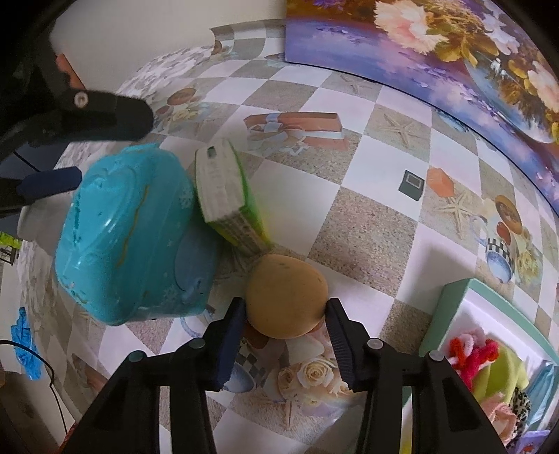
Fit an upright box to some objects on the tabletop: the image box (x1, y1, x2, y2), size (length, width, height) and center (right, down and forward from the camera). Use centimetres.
green white small box: [195, 139, 271, 255], [4.8, 2.3, 6.3], [-2.4, -1.2, 12.4] cm

